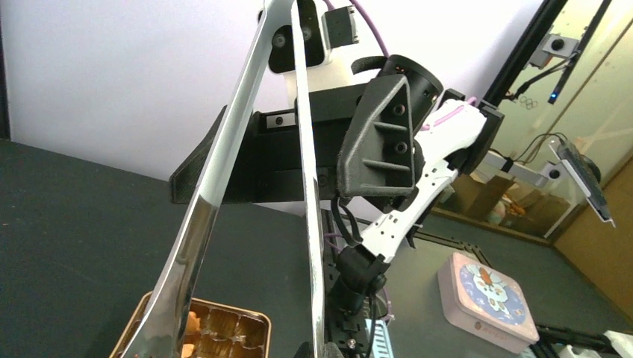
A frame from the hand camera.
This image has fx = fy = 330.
Input: Depth-wise, the spot at (610,181) or the spot at (294,210): which comes first?
Output: the spot at (294,210)
Input: the spot at (525,50) further than 40 centimetres from cam
Output: yep
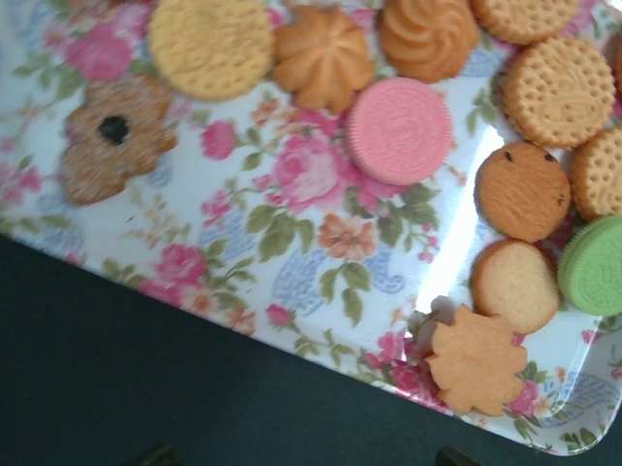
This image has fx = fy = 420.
Input: the spot at (259,405) further than 8 centimetres from cam
Output: yep
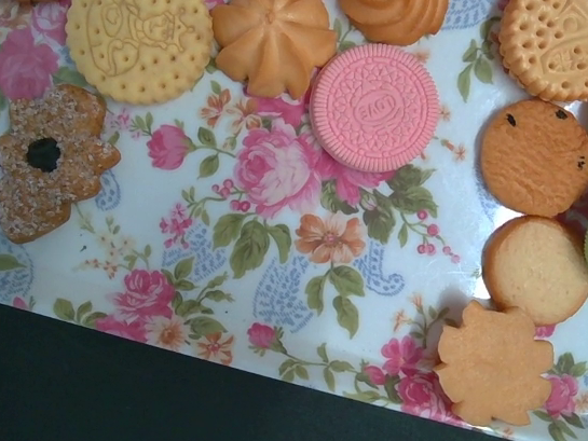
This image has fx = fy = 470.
Input: the spot at (207,143) further than 32 centimetres from cam
Output: nope
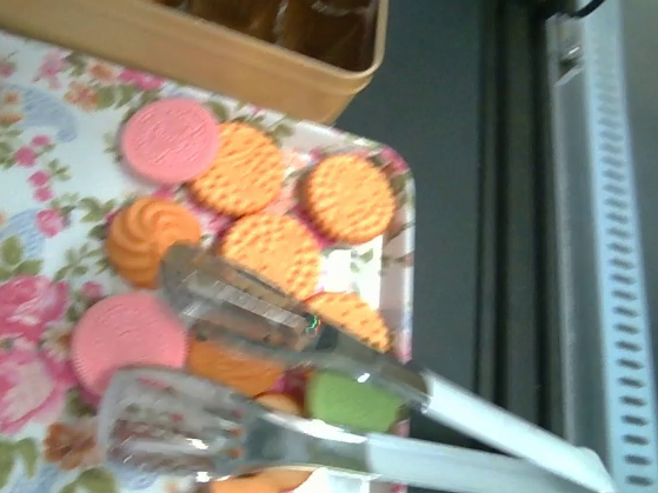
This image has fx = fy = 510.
Input: the spot at (478,125) further than 80 centimetres from cam
Output: nope
